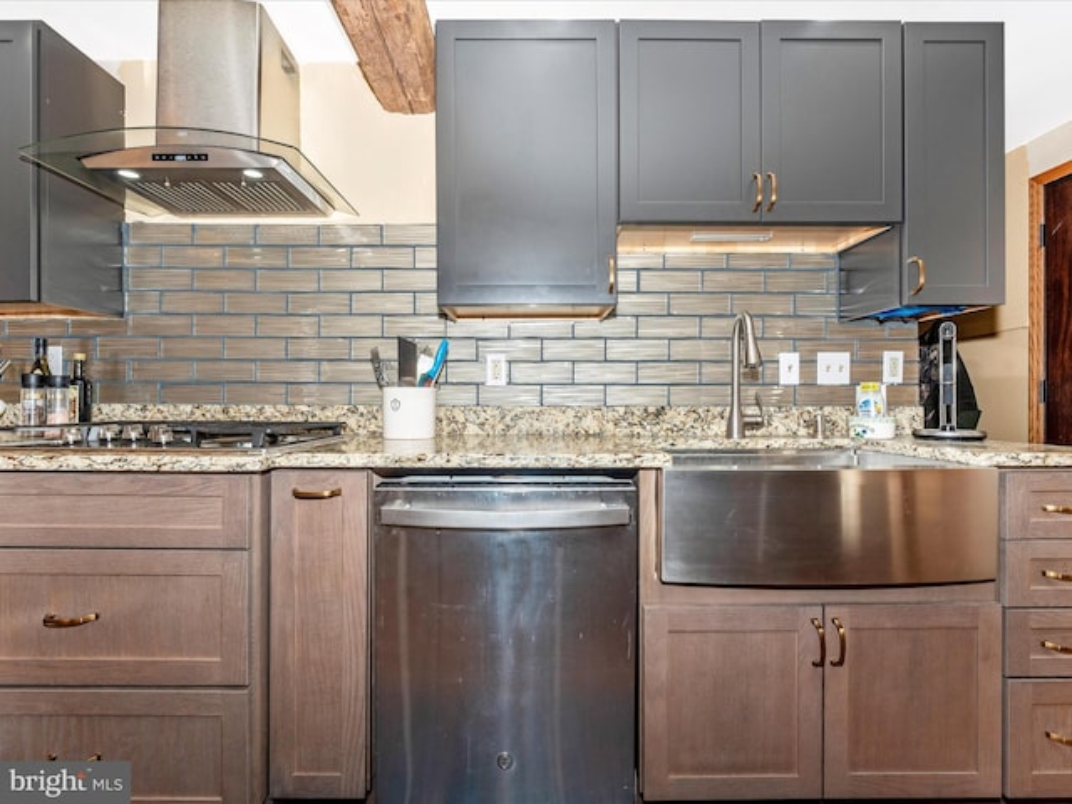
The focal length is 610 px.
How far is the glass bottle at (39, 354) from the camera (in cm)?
202.7
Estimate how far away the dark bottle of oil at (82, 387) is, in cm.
205.3
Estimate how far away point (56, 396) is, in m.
1.970
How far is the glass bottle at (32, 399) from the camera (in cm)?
196.0
